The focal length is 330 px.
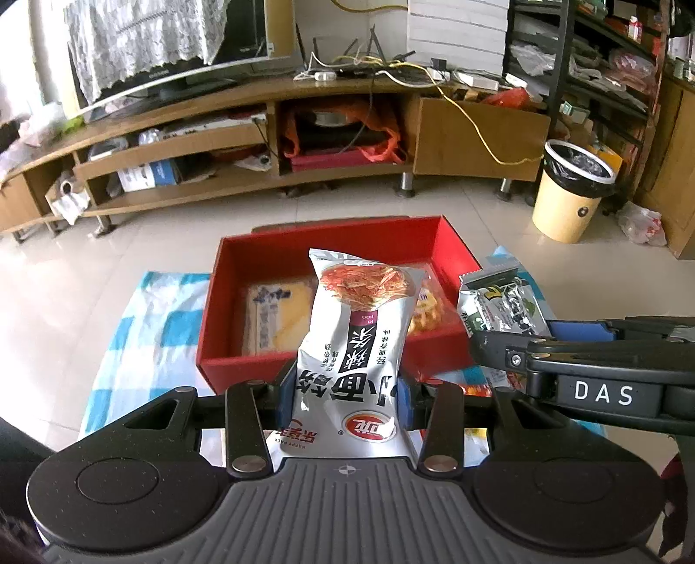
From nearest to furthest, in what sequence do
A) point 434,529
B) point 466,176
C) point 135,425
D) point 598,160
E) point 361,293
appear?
point 434,529, point 135,425, point 361,293, point 598,160, point 466,176

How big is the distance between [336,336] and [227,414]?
0.072 m

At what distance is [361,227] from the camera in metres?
0.389

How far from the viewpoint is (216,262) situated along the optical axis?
33.1 cm

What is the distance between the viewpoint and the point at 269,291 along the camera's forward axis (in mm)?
370

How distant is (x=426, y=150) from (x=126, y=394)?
89.0 centimetres

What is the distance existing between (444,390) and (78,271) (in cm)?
121.7

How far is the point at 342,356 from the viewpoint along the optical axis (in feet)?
0.452

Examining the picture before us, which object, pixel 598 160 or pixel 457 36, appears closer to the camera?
pixel 598 160

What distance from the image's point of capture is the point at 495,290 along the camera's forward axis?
0.171 metres

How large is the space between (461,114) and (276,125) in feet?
1.654

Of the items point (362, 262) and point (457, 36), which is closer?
point (362, 262)

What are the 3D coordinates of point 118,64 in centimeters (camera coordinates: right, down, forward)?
(-76.7, -77.0, 67.3)

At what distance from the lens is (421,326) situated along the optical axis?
32.3 cm

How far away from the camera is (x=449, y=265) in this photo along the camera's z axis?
15.40 inches

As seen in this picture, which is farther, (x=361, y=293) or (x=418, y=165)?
(x=418, y=165)

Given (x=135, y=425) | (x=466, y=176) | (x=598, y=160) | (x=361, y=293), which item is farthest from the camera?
(x=466, y=176)

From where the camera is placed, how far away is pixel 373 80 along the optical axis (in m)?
0.747

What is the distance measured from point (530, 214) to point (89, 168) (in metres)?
1.518

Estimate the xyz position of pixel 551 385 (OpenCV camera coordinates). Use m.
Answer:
(0.064, 0.029, 0.085)

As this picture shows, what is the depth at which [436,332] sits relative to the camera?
0.865ft

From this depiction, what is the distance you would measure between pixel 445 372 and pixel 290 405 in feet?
0.763

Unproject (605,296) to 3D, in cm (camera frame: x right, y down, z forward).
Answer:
(76.3, 1.0, 73.6)
